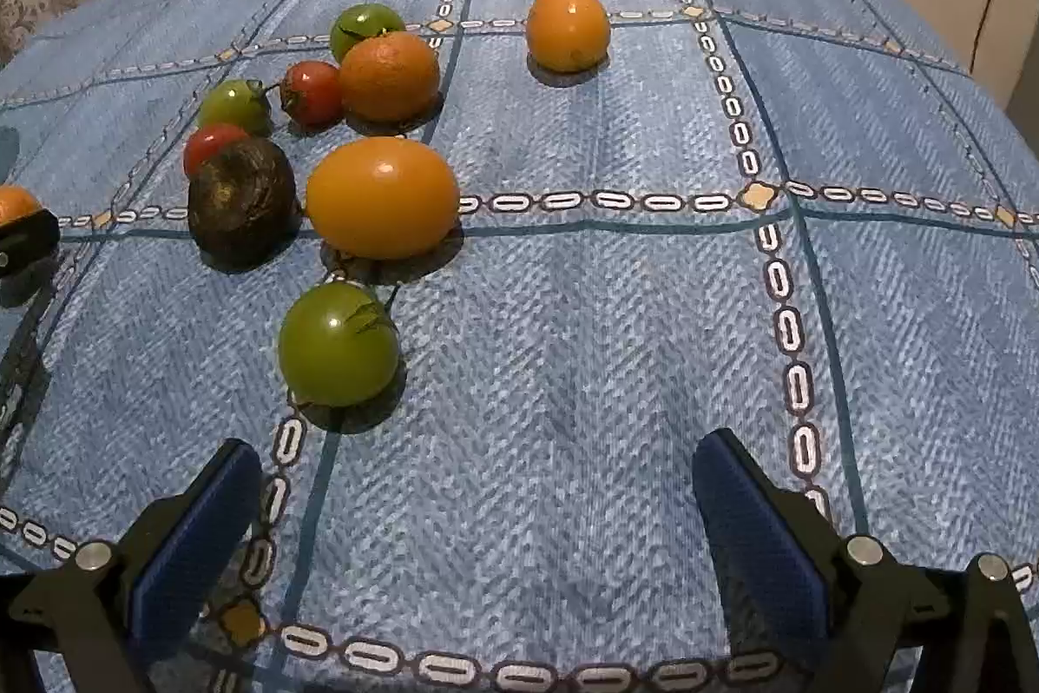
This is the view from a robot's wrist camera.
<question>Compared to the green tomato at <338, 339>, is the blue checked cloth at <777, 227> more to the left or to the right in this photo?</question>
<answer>right</answer>
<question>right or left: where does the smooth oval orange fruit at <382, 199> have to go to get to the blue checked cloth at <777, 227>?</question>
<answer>right</answer>
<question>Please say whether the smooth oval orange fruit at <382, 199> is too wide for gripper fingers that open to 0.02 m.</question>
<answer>Yes.</answer>
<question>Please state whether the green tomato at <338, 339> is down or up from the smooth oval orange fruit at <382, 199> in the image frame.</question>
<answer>down</answer>
